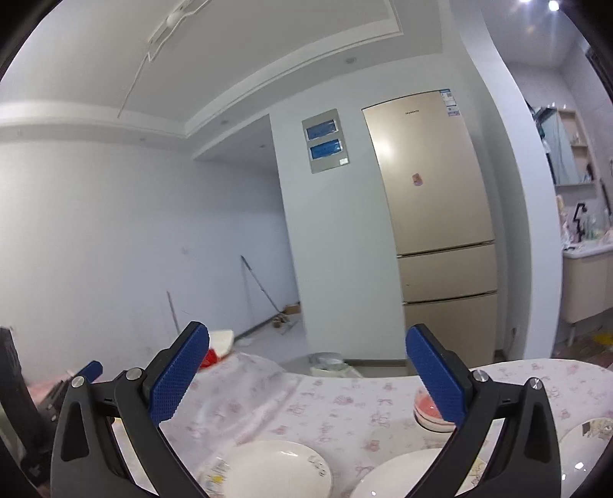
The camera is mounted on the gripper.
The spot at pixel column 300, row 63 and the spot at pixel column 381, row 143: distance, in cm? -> Estimated: 109.1 centimeters.
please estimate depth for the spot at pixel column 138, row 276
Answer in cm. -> 189.0 centimeters.
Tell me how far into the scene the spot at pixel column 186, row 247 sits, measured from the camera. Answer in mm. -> That's 2427 millimeters.
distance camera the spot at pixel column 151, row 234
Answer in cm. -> Roughly 206.5 centimeters.
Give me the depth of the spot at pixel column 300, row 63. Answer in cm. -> That's 140.2 centimeters.
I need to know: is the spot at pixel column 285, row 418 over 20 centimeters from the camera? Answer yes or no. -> Yes
